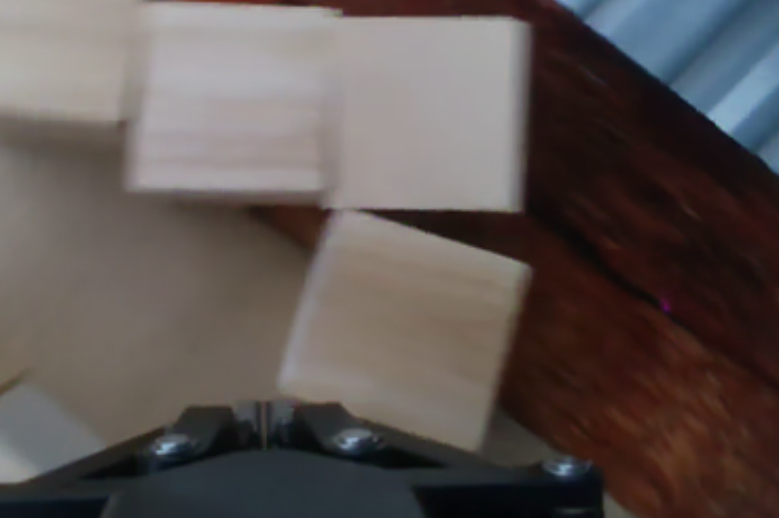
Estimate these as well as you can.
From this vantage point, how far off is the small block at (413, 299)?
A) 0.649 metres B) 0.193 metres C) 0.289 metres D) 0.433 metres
C)
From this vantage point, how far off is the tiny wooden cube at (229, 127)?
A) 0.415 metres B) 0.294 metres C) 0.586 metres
B)
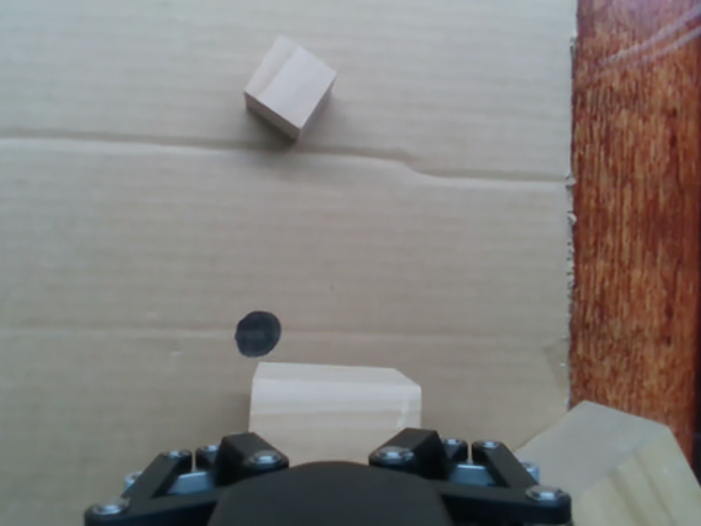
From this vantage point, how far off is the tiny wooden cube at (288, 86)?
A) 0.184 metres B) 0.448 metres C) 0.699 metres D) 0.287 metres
D)
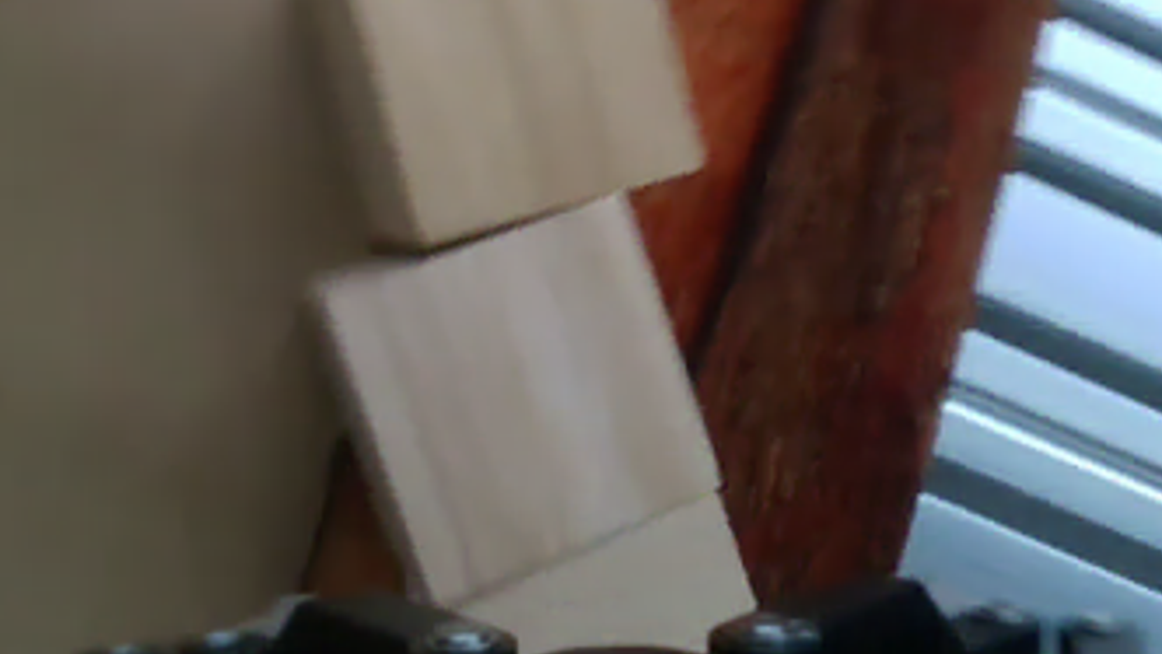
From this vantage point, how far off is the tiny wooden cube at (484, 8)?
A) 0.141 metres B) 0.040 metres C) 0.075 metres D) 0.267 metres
D)
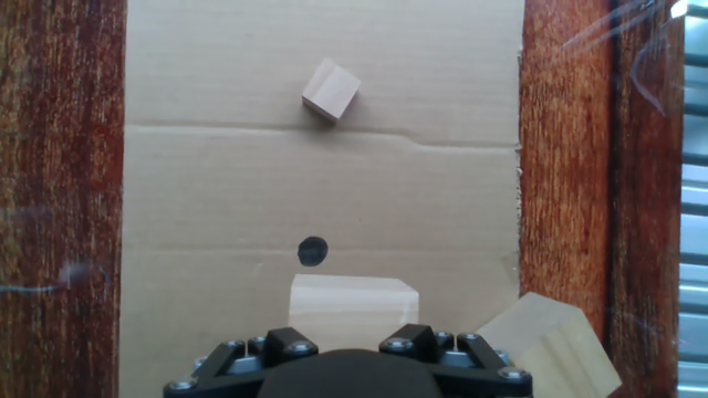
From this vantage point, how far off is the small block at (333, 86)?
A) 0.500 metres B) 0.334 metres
B)
